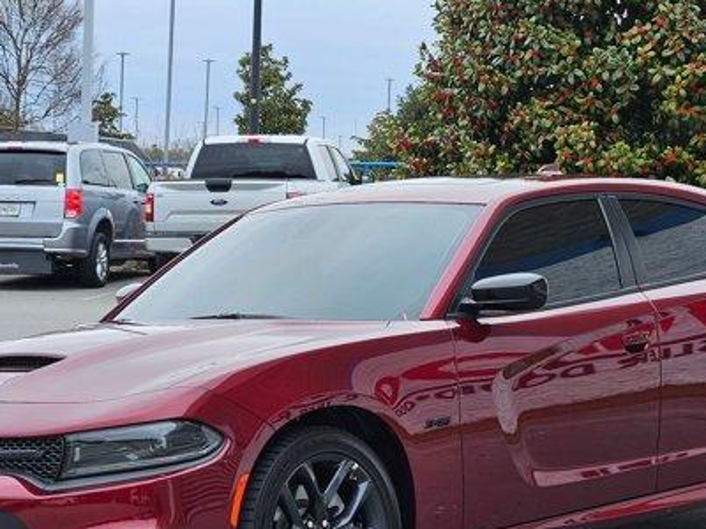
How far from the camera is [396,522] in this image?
247 inches

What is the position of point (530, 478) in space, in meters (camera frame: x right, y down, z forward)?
(0.60, 0.73, 6.74)

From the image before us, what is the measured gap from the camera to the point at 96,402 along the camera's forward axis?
19.1 feet

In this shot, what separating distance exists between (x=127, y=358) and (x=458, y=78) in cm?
1380

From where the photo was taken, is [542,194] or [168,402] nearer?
[168,402]

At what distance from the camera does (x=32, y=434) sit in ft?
18.8

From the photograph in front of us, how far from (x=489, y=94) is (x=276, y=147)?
179 inches

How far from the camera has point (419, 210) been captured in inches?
285

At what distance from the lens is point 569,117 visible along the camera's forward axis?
62.5 ft

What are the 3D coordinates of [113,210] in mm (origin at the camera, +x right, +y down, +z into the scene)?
(-3108, -699, 25908)

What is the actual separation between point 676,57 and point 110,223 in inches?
368

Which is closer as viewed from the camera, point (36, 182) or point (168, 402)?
point (168, 402)

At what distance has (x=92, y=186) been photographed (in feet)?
82.7

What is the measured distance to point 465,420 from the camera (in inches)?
256

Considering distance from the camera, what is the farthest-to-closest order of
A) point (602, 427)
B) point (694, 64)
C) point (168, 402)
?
point (694, 64) → point (602, 427) → point (168, 402)

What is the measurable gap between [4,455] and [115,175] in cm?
2088

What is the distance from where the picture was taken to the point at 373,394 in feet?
20.4

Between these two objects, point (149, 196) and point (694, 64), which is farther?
point (149, 196)

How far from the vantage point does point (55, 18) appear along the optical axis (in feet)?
205

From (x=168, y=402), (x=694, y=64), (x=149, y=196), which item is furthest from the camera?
(x=149, y=196)

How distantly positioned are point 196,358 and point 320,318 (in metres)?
0.71

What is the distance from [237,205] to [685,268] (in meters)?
14.9

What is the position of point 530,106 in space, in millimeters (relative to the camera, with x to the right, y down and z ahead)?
(1718, -1529, 19305)
